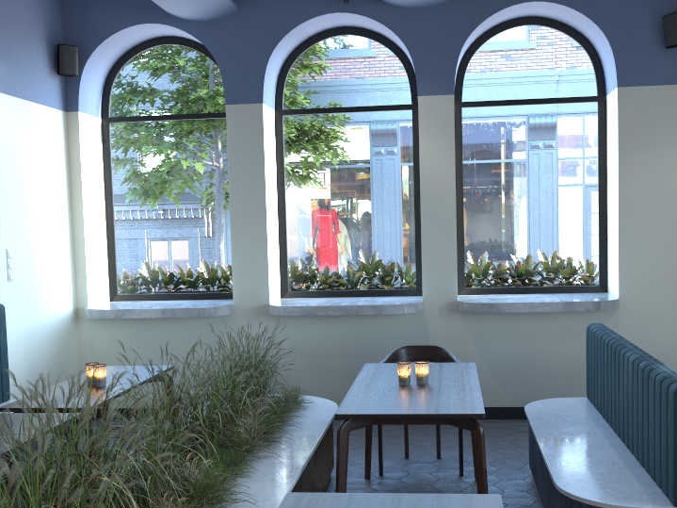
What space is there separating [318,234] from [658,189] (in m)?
2.90

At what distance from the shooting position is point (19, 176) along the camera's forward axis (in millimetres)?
6445

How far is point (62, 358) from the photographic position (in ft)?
23.1

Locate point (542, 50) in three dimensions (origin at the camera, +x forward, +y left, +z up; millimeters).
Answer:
(7223, -1759, 1748)

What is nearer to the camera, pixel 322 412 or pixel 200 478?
pixel 200 478

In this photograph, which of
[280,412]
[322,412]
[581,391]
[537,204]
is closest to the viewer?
[280,412]

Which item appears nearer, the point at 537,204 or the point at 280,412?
the point at 280,412

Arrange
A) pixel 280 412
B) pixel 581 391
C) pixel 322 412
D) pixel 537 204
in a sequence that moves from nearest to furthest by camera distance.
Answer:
pixel 280 412 < pixel 322 412 < pixel 581 391 < pixel 537 204

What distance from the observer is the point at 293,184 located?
755cm

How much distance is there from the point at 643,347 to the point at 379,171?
2685 mm

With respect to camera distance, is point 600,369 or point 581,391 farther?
point 581,391

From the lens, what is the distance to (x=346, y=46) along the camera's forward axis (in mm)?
7443

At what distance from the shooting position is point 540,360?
6.83 meters

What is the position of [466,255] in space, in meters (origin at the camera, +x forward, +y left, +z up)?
(7.37, -1.13, -0.02)

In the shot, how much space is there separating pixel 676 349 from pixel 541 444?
2852 mm

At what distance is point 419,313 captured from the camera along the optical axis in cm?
694

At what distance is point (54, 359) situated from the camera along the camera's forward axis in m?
6.89

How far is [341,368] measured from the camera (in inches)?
277

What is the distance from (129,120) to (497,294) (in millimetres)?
3682

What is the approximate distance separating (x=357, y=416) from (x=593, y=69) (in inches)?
179

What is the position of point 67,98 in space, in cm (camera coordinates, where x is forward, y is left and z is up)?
(728, 233, 133)

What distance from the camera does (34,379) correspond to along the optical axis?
21.5 feet

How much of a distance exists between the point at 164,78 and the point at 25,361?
283 cm
